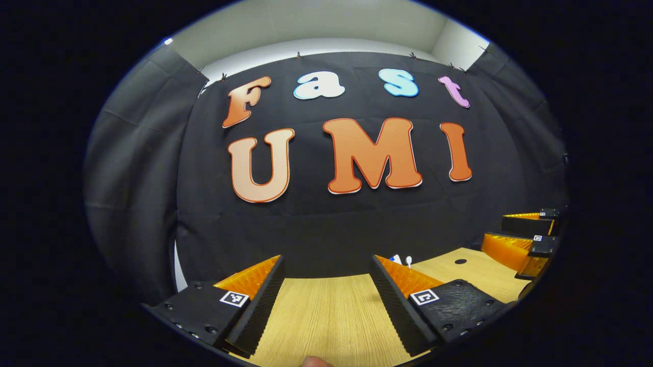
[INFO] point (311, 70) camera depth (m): 0.670
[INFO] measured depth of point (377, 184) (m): 0.613
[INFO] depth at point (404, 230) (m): 0.601
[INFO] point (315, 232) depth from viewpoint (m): 0.616
